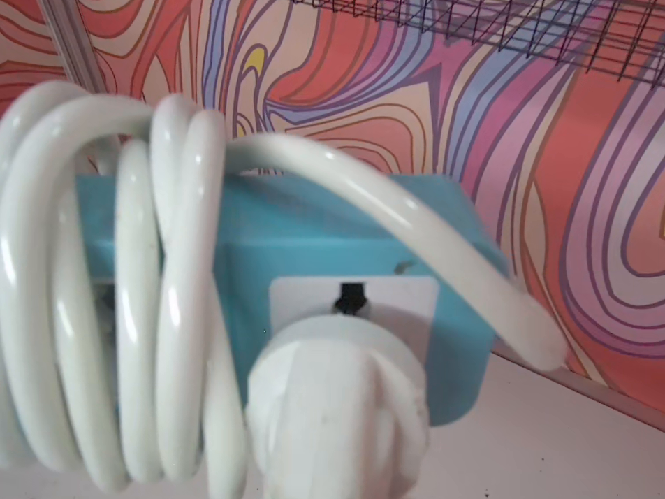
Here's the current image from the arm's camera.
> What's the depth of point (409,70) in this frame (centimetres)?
47.7 cm
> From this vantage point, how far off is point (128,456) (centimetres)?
8.8 cm
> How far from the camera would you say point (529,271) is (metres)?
0.526 m
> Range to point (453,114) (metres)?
0.478 m
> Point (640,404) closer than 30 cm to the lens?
no
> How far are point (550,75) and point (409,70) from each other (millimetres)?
126 mm
